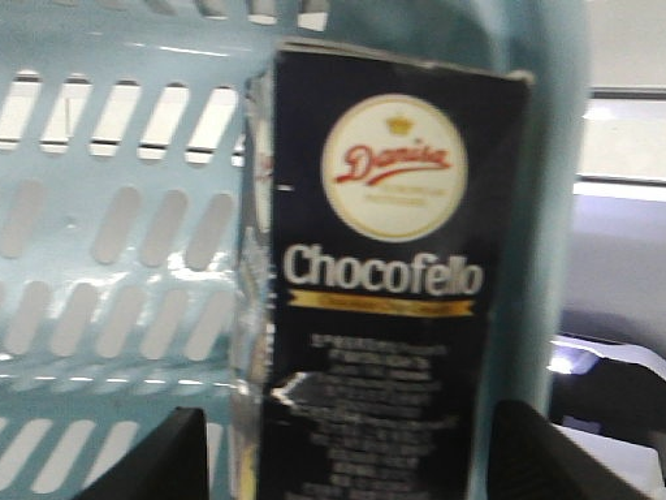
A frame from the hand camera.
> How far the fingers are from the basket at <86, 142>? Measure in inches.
6.6 inches
